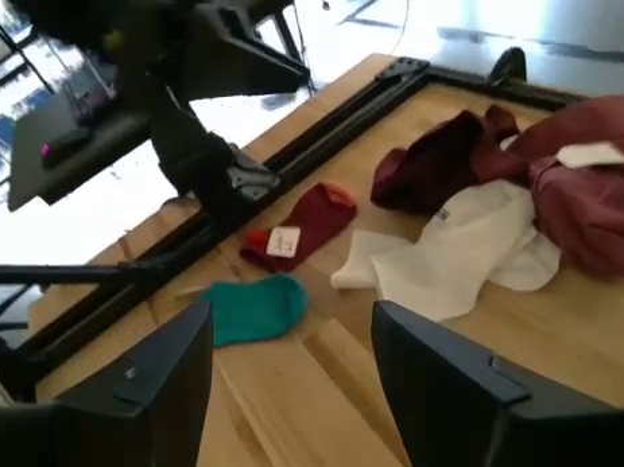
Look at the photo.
To set a sponge in the same half of the image as the part of the cloth seen at [419, 179], should the robot put it in the left or right half?
Answer: right
Ignoring the half of the frame that the part of the cloth seen at [419, 179] is in, which half remains to look at, right or left?
Answer: left
